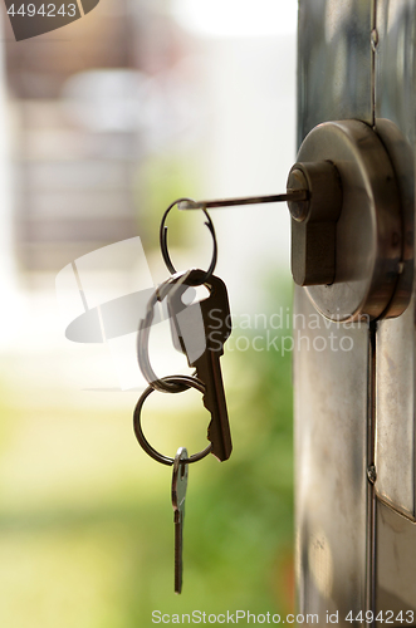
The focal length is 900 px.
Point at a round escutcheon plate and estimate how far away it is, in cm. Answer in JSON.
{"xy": [361, 221], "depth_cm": 21.5}
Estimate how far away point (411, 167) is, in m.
0.207
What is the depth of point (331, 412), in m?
0.261
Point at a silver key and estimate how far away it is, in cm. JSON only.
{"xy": [179, 511], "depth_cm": 25.4}
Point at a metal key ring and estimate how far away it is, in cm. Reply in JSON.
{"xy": [140, 431], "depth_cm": 25.1}
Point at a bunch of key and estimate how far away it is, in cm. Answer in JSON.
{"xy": [205, 362], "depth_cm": 24.2}
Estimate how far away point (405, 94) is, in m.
0.208
